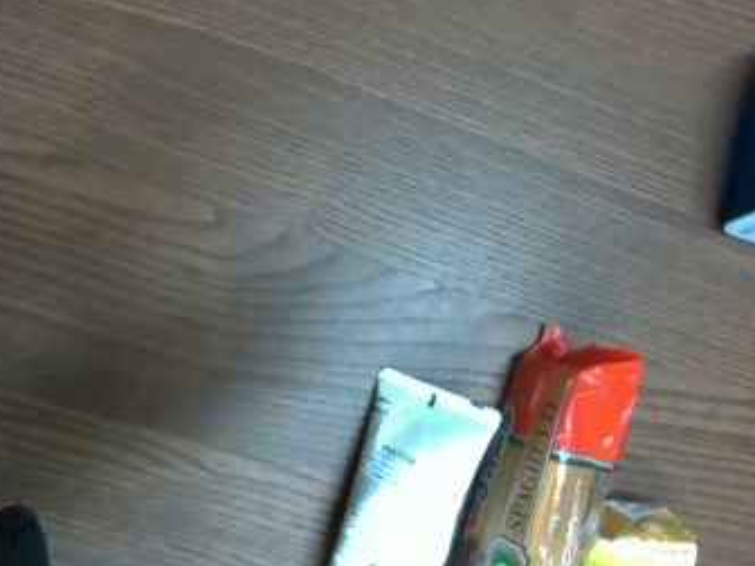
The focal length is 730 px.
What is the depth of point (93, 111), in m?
0.377
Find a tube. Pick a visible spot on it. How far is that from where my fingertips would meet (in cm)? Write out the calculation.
Where the fingertips would meet: pixel (412, 550), depth ≈ 9.5 cm
Tube: pixel (428, 427), depth ≈ 38.0 cm
Forward = object depth - fingertip depth = 38.0 - 9.5 = 28.5 cm
Right of the fingertips ≈ 0.5 cm
Down from the fingertips ≈ 3.7 cm
Straight-line distance = √(forward² + right² + down²) = √(28.5² + 0.5² + 3.7²) = 28.7 cm
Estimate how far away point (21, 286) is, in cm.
36.9
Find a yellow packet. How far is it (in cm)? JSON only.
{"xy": [637, 562], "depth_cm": 40.7}
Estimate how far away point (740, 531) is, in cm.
46.3
